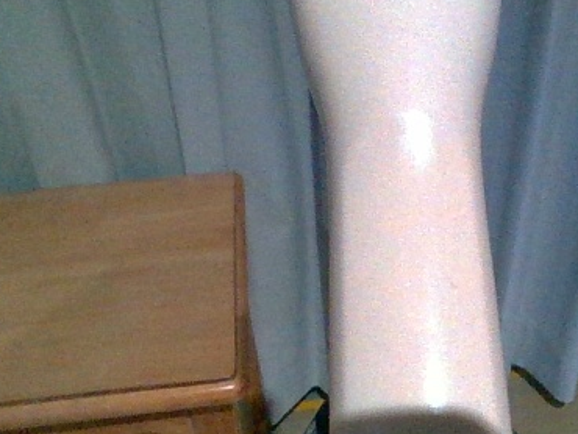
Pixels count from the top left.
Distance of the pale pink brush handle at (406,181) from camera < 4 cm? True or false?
False.
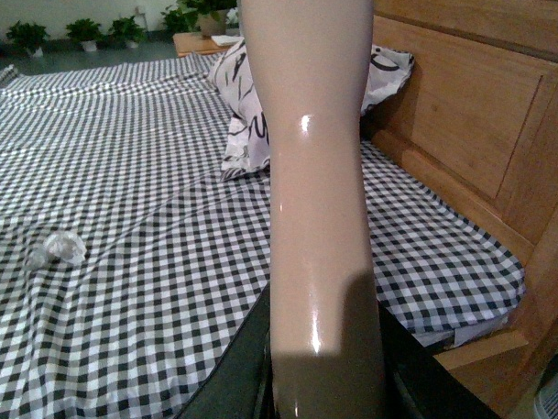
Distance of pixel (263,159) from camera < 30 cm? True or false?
False.
